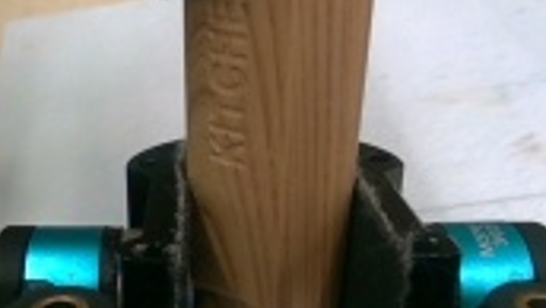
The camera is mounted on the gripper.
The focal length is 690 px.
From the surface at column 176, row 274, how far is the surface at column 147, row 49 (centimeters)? approx. 31 cm
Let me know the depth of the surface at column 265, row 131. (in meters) approx. 0.08 m
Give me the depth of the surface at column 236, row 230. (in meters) approx. 0.09 m
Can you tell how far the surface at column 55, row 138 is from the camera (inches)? approx. 13 in
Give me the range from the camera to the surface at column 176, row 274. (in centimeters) approx. 8 cm
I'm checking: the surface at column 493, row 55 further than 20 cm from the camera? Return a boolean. true
